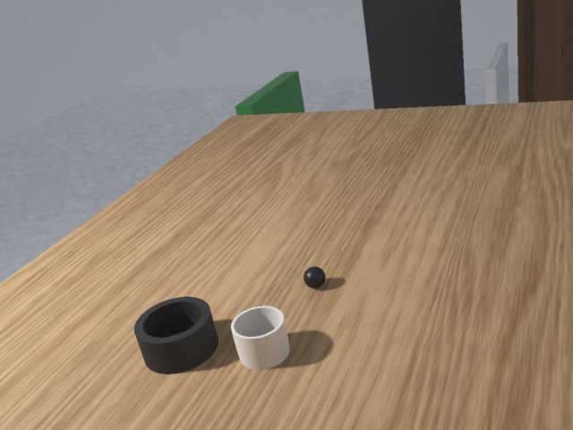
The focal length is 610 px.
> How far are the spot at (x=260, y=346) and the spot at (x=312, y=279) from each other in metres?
0.165
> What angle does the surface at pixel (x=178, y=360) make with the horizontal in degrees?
90
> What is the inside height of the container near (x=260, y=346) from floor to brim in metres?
0.041
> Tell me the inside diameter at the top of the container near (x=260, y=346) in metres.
0.058
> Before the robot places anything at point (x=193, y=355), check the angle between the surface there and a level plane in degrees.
90
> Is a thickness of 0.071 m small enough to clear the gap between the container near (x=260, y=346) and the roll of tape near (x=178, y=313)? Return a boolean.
false
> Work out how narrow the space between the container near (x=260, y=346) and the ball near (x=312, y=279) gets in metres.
0.103
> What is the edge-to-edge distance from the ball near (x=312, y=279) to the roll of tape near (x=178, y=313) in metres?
0.143
